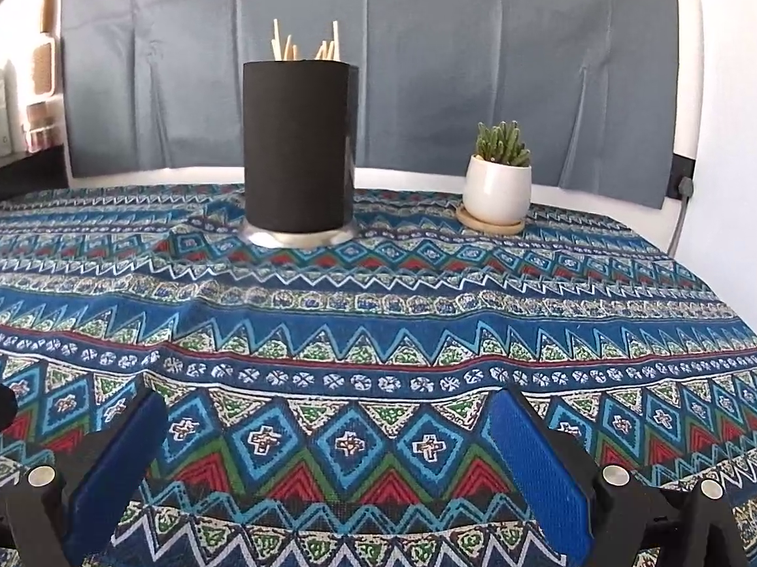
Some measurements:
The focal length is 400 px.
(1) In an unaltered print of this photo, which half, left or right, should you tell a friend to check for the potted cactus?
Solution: right
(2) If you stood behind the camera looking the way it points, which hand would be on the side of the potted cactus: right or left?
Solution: right
